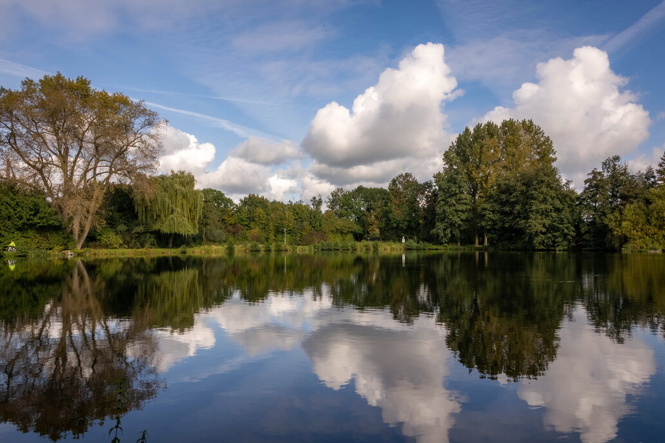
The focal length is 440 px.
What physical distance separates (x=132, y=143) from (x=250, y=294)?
29559 millimetres

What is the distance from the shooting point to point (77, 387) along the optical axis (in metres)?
5.55

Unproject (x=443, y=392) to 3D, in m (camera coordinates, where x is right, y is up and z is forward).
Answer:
(1.39, -2.17, 5.64)

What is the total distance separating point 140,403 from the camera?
5175 millimetres

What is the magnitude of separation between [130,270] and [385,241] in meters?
47.3

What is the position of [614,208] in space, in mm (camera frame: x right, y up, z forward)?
(31090, 1420, 50419)

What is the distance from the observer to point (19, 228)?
38503 millimetres

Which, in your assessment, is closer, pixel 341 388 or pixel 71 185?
pixel 341 388

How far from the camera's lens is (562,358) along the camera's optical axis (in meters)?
7.21

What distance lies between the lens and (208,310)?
1171 cm

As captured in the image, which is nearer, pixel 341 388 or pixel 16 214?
pixel 341 388

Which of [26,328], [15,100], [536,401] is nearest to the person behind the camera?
[536,401]

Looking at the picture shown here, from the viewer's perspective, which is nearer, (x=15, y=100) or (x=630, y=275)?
(x=630, y=275)

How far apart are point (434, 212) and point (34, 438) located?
6460 centimetres

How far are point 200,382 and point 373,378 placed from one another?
2398mm

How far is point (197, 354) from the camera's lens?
7.39m

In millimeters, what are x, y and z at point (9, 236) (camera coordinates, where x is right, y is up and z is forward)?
(-28194, -1280, 37665)

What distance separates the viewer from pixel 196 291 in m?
15.7

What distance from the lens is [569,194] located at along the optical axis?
5427cm

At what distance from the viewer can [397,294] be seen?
1480 cm

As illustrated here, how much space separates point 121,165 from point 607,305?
37643 millimetres

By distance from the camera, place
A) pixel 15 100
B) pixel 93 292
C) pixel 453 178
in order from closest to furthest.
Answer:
pixel 93 292 → pixel 15 100 → pixel 453 178

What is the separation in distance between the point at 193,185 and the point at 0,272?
87.5 feet
